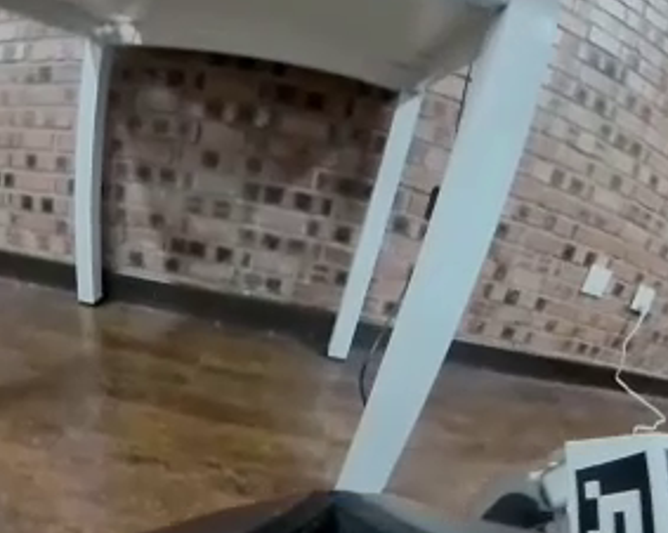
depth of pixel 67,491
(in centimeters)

38.6 cm

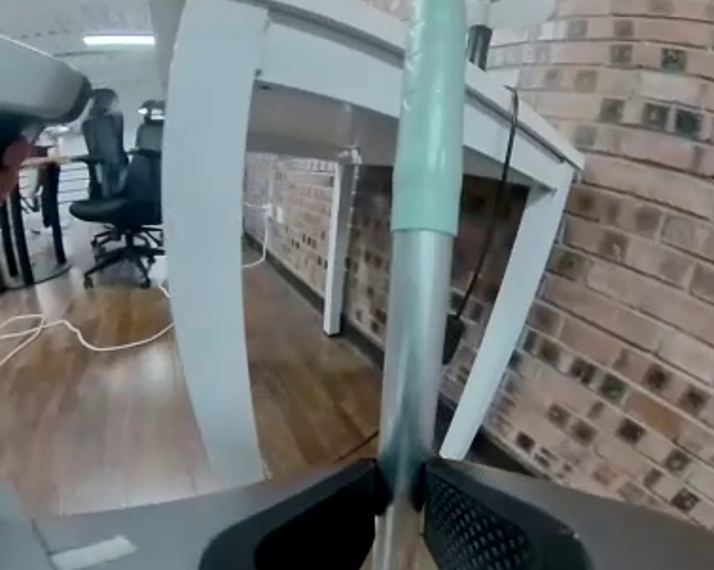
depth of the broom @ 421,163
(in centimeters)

9.0 cm

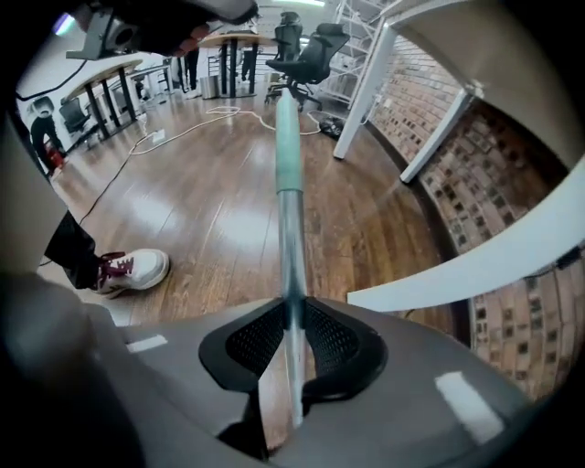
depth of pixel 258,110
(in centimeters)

94.8 cm

